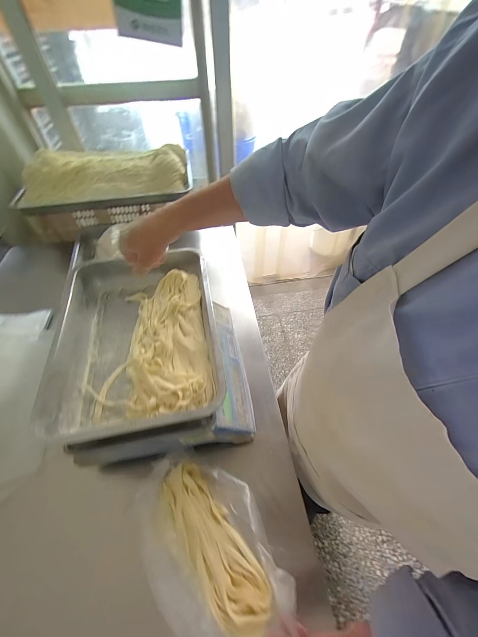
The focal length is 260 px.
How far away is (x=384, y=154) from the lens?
0.744ft

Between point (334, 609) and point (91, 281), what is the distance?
50.57 inches

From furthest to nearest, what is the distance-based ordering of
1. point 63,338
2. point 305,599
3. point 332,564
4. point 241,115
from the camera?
1. point 241,115
2. point 332,564
3. point 305,599
4. point 63,338

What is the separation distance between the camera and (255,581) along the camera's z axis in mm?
388

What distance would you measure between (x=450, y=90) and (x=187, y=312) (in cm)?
44.7

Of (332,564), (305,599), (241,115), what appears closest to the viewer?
(305,599)

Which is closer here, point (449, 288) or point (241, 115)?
point (449, 288)

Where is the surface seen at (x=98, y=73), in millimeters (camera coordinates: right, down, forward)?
(-472, -826, 871)

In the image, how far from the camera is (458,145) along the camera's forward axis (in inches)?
6.46

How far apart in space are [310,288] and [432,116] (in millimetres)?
1723

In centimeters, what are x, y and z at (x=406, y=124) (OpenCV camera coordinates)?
(12.3, -14.2, 18.9)

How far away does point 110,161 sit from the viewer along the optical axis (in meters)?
0.89

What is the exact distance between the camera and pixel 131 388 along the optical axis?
1.511 ft

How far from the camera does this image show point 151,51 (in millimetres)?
812

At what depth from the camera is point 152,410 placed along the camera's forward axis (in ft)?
1.38

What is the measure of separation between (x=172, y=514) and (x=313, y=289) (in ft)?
5.43

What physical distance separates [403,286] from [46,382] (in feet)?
1.64

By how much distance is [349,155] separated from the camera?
24.4cm

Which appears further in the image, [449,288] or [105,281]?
[105,281]

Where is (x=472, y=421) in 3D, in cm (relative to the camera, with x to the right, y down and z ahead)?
(13.6, 6.0, 15.1)

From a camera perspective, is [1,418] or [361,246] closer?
[361,246]

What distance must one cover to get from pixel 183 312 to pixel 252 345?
0.22m

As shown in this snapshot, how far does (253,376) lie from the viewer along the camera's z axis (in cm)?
60.7
